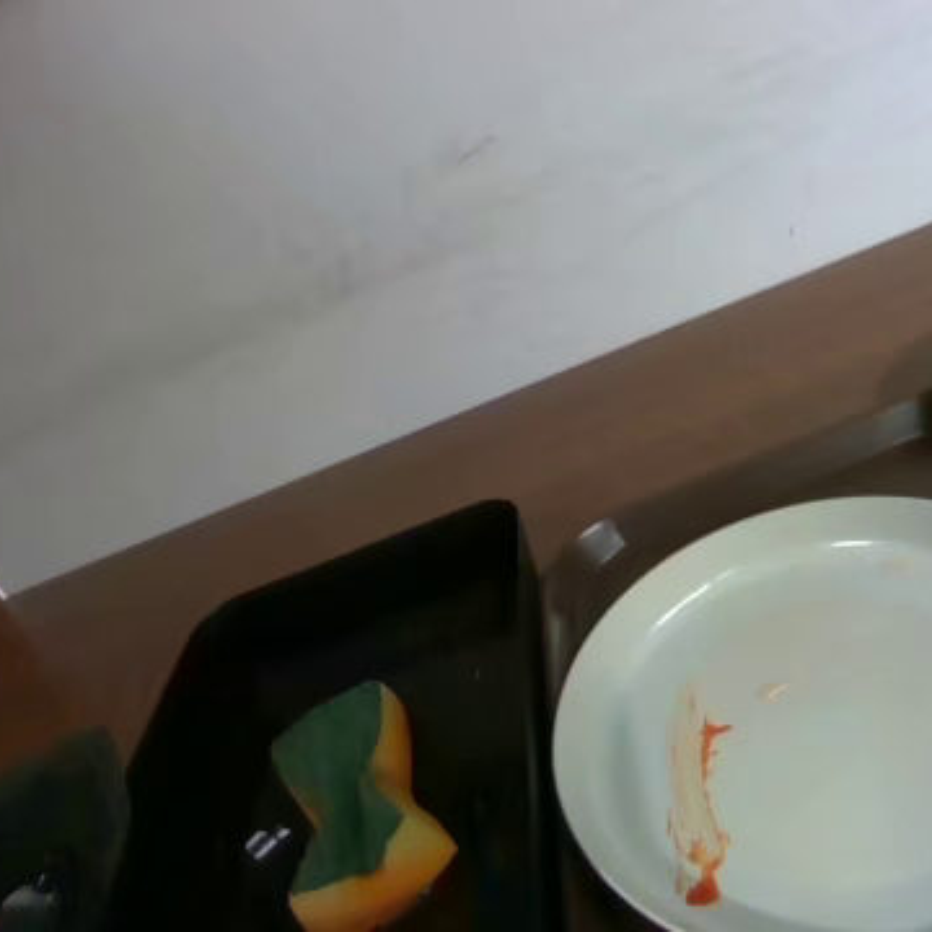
Give the lateral move that would center the gripper on the sponge near (355, 803).
A: 2.7 inches to the right
B: 2.7 inches to the left
B
Report the distance the sponge near (355, 803) lies ahead of the fingertips along the gripper's heading.
A: 12.4 inches
B: 2.9 inches
C: 6.0 inches
C
